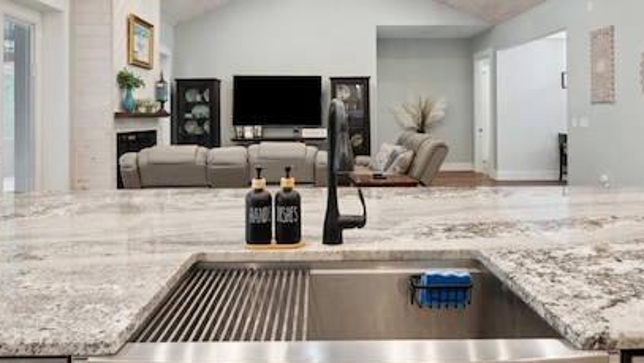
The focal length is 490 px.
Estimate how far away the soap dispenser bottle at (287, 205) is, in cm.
116.1
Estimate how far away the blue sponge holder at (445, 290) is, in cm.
110.4
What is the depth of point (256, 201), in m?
1.16
